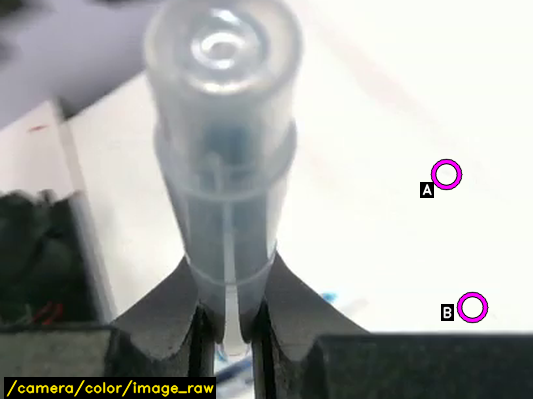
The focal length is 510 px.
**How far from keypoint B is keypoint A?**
Roughly 4.7 inches in a straight line.

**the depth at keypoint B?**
Roughly 16.1 inches.

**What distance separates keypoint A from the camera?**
The depth is 18.3 inches.

